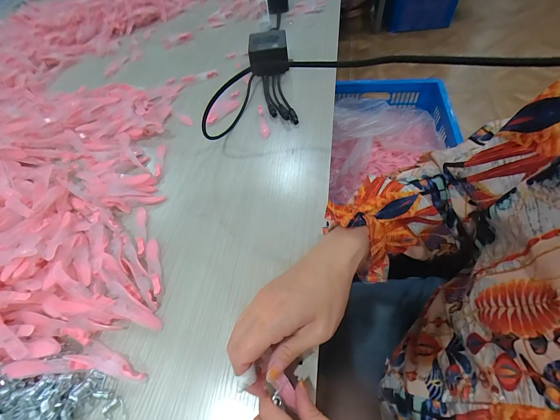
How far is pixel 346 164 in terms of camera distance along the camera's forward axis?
897 mm

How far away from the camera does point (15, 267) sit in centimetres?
28.2

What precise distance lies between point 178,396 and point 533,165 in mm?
371

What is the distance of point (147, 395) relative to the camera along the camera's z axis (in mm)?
249

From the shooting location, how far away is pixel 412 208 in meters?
0.27

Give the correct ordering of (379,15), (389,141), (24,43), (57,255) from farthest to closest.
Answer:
(379,15)
(389,141)
(24,43)
(57,255)

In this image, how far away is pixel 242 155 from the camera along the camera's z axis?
1.363ft

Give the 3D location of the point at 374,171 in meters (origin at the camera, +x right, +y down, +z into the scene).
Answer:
(0.318, -0.128, 0.898)

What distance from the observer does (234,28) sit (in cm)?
71.1

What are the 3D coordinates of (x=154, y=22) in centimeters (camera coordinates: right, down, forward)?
(-37.0, -55.3, 78.8)

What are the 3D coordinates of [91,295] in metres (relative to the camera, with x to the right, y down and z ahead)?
(-0.203, 0.092, 0.287)

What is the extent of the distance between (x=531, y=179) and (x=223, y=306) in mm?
300

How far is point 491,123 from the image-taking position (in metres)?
0.29

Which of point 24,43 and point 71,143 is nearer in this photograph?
point 71,143

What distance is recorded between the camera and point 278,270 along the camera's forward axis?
0.30 meters

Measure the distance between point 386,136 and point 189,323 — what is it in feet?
2.99

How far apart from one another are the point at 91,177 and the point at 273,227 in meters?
0.28

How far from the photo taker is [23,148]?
43.4 centimetres

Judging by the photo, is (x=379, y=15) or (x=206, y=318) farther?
(x=379, y=15)

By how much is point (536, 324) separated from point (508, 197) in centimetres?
10.0

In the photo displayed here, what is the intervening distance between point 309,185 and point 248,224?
0.10 m

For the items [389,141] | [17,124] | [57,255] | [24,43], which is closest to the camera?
[57,255]

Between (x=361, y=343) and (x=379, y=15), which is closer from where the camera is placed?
(x=361, y=343)
